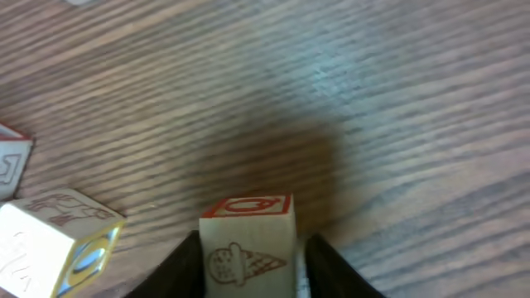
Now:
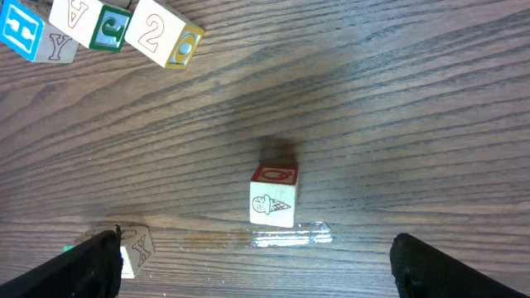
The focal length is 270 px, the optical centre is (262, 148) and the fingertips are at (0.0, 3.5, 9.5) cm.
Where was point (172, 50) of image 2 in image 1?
[57, 280]
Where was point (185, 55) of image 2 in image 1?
[94, 265]
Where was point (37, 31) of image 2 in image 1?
out of view
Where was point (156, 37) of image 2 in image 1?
[26, 268]
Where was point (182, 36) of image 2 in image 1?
[74, 256]
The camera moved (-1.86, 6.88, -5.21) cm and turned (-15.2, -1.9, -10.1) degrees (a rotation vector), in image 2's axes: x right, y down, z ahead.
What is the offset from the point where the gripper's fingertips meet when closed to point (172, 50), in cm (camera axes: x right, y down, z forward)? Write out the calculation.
Match in image 1: (57, 280)
Lens distortion: small
With the camera's turn undone = (57, 280) rotated by (15.2, 1.9, 10.1) degrees = (72, 166)
Disparity in y = 166 - 50 = 116 px
Pixels from centre = 166 - 148 = 18 px
Depth = (focal length · move down - pixels from centre · move ahead) / disparity = (270 · 6.88 - 18 · (-5.21)) / 116 = (1857.6 - (-93.78)) / 116 = 1951.38 / 116 = 16.8 cm
Right of the camera = (x - centre x) · depth / focal length = (172 - 262) · 16.8 / 270 = -5.6 cm
Down from the camera = (y - centre y) · depth / focal length = (50 - 148) · 16.8 / 270 = -6.1 cm
Offset = (right, down, depth) - fingertips = (-5.6, -6.1, 16.8) - (0.0, 3.5, 9.5) = (-5.6, -9.6, 7.3) cm
Between the fingers? no
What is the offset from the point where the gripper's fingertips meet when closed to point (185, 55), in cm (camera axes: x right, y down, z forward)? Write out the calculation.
Match in image 1: (94, 265)
Lens distortion: small
With the camera's turn undone = (94, 265) rotated by (15.2, 1.9, 10.1) degrees = (105, 159)
Disparity in y = 159 - 55 = 104 px
Pixels from centre = 159 - 148 = 11 px
Depth = (focal length · move down - pixels from centre · move ahead) / disparity = (270 · 6.88 - 11 · (-5.21)) / 104 = (1857.6 - (-57.31)) / 104 = 1914.91 / 104 = 18.4 cm
Right of the camera = (x - centre x) · depth / focal length = (185 - 262) · 18.4 / 270 = -5.2 cm
Down from the camera = (y - centre y) · depth / focal length = (55 - 148) · 18.4 / 270 = -6.3 cm
Offset = (right, down, depth) - fingertips = (-5.2, -6.3, 18.4) - (0.0, 3.5, 9.5) = (-5.2, -9.8, 8.9) cm
Between the fingers? no
